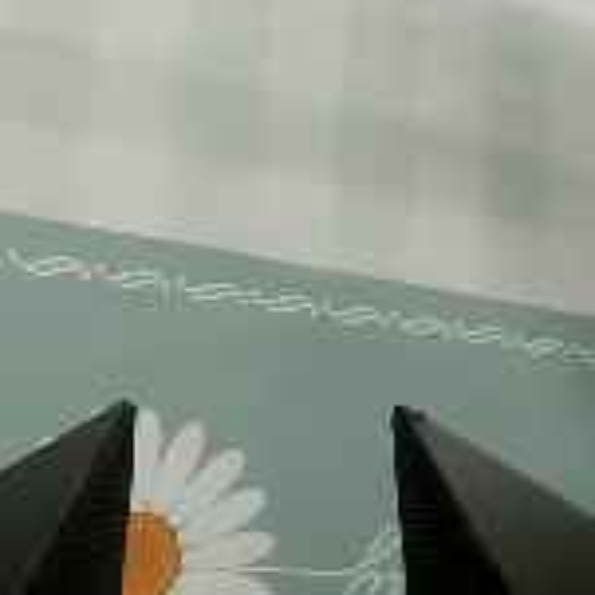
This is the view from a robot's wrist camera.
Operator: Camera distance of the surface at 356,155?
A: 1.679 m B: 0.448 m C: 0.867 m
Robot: B
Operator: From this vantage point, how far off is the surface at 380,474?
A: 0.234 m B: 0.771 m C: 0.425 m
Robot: C
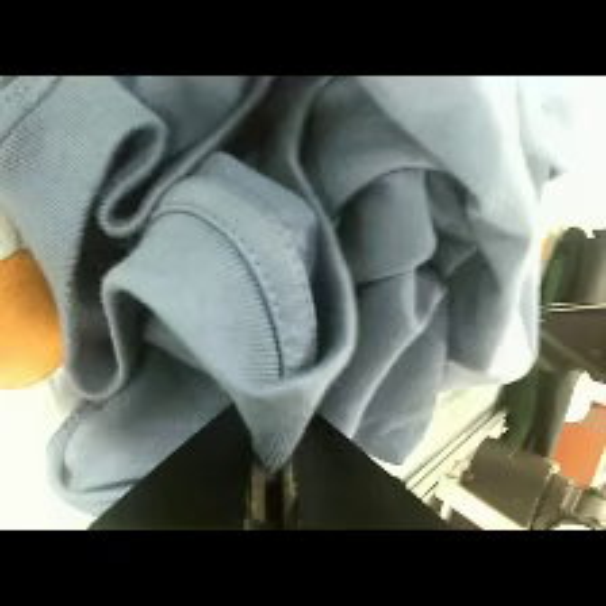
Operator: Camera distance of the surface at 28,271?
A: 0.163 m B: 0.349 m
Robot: A
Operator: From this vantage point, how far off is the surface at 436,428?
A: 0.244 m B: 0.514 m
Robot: B
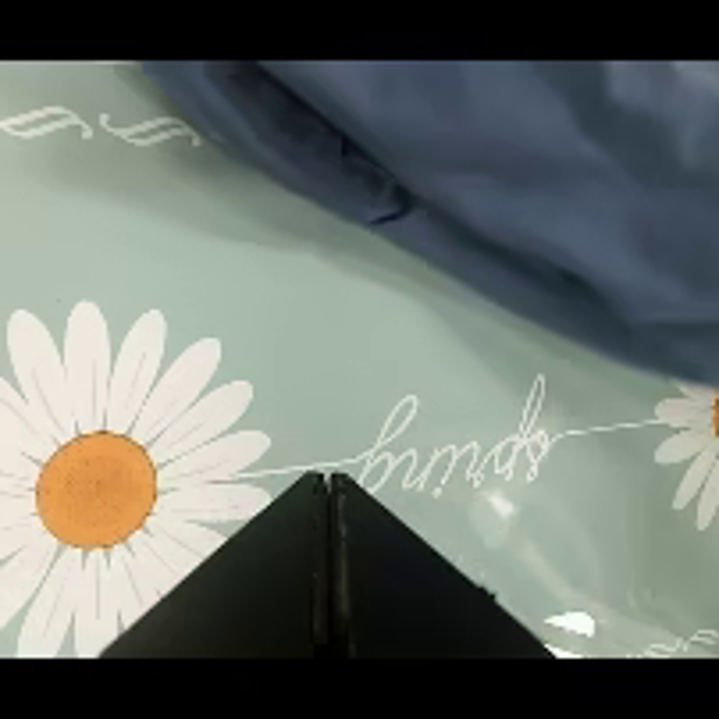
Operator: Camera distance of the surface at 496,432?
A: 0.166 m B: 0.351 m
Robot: B
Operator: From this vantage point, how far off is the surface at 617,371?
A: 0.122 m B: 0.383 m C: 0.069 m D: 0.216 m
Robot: B
